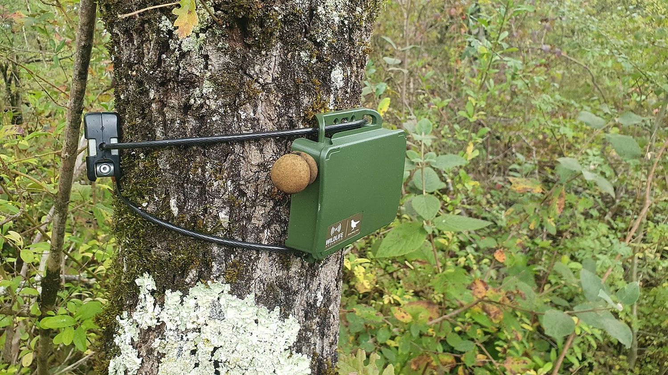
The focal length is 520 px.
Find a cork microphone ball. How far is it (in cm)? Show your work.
Location: (291, 173)
Opposite edges: (290, 193), (291, 153)
Span in the image = sqrt((291 - 290)^2 + (193 - 153)^2) = 40 px
Actual span: about 3.4 cm
Depth = focal length * actual span / span in the image = 520 * 3.4 / 40 = 44.2 cm
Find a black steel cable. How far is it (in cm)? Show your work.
Location: (234, 137)
Opposite edges: (99, 147), (366, 123)
Span in the image = sqrt((366 - 99)^2 + (147 - 123)^2) = 268 px
Actual span: about 24.4 cm
Depth = focal length * actual span / span in the image = 520 * 24.4 / 268 = 47.3 cm
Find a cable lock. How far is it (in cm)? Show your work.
Location: (109, 162)
Opposite edges: (87, 160), (366, 124)
Span in the image = sqrt((366 - 87)^2 + (160 - 124)^2) = 281 px
Actual span: about 26.4 cm
Depth = focal length * actual span / span in the image = 520 * 26.4 / 281 = 48.9 cm
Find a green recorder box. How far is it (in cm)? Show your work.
Location: (347, 184)
Opposite edges: (312, 255), (380, 116)
Span in the image = sqrt((380 - 312)^2 + (255 - 116)^2) = 155 px
Actual span: about 15.1 cm
Depth = focal length * actual span / span in the image = 520 * 15.1 / 155 = 50.7 cm
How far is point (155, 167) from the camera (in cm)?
49.4
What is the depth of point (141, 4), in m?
0.465
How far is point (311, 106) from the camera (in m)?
0.516
